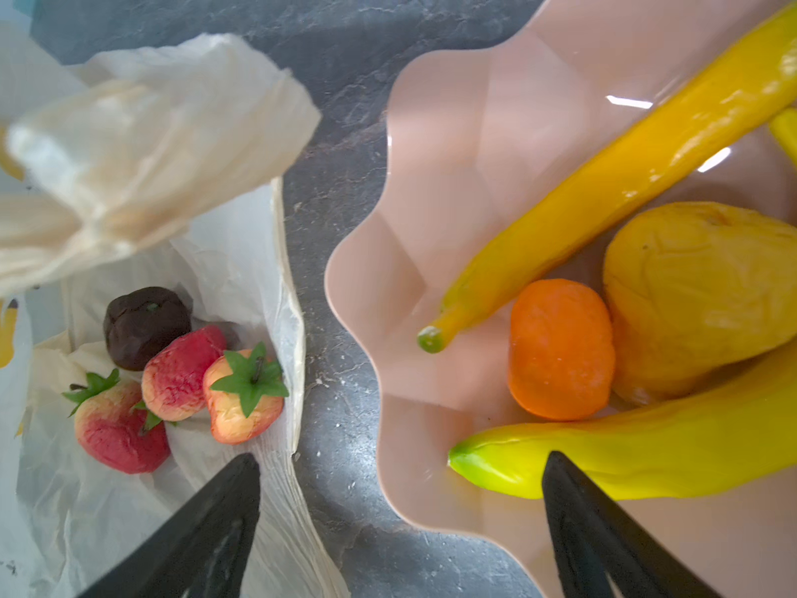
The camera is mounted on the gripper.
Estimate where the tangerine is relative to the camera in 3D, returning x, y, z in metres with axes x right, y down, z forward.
(0.066, 0.023, 0.139)
